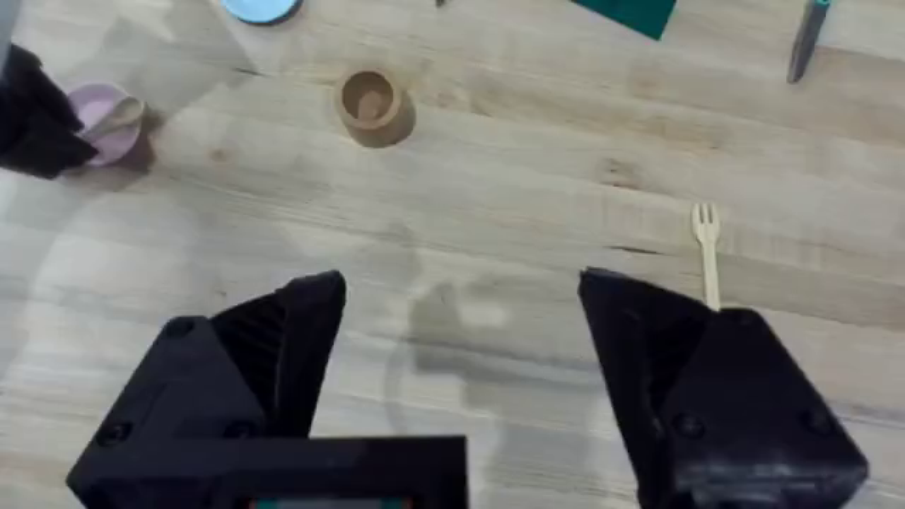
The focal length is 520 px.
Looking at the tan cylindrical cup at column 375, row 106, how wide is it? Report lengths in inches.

about 2.3 inches

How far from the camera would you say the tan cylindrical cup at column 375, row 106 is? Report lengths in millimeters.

about 468 millimeters

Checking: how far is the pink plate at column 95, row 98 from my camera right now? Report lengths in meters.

about 0.477 meters

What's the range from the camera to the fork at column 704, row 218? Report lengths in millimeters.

about 497 millimeters

